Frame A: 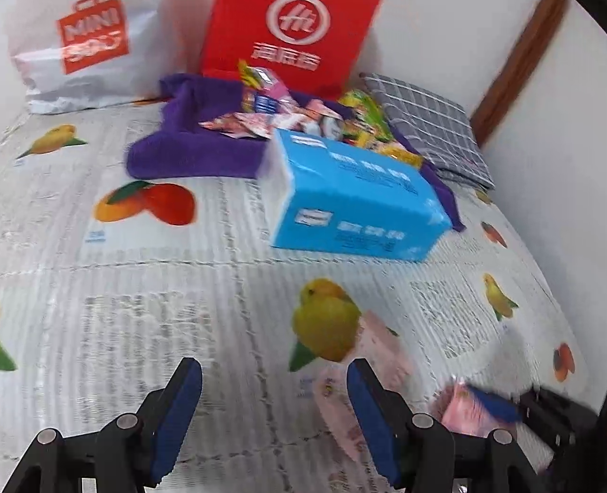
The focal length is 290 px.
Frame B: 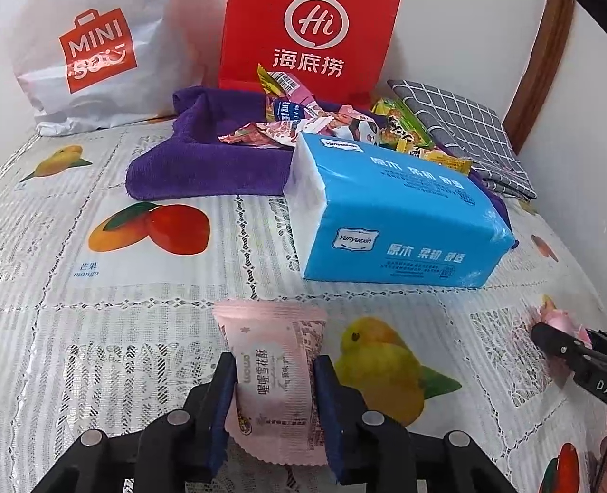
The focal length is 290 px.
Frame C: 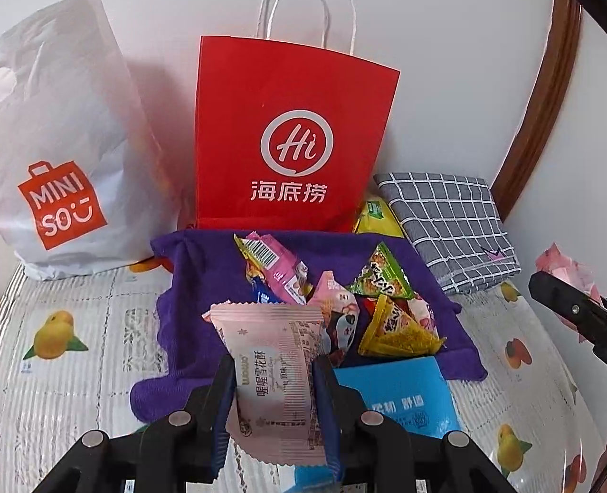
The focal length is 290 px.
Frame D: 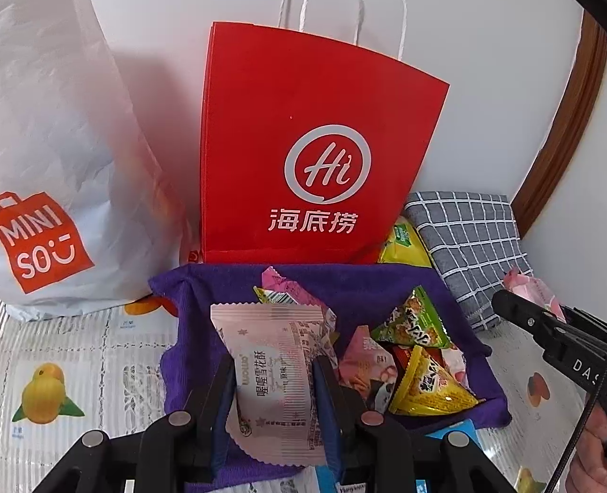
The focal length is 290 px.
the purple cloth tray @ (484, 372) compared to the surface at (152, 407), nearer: The surface at (152, 407).
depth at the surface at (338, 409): 7.7 centimeters.
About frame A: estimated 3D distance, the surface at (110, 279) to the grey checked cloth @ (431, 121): 63.6 centimeters.
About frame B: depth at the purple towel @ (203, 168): 19.6 centimeters.
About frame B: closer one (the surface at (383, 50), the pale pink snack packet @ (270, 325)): The pale pink snack packet @ (270, 325).
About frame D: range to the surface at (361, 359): 22.5 centimeters.
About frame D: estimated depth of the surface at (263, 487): 16.9 centimeters.
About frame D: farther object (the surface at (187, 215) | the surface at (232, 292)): The surface at (187, 215).
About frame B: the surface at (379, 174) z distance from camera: 16.0 centimeters.
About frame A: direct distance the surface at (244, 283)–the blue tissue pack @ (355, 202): 9.4 centimeters.
